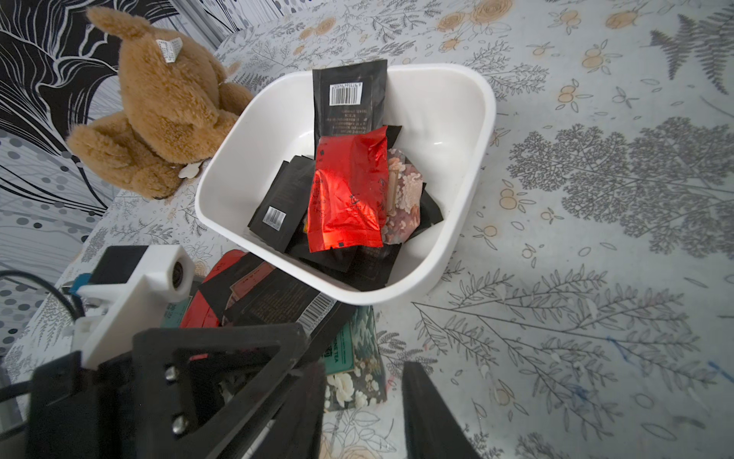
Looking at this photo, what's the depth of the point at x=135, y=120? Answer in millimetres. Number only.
328
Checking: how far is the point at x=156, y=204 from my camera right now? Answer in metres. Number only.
0.411
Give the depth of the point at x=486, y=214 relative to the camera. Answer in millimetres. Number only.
191
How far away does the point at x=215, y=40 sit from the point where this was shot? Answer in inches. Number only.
24.8
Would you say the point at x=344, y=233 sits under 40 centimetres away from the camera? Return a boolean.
true
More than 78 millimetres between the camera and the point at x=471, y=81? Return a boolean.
true
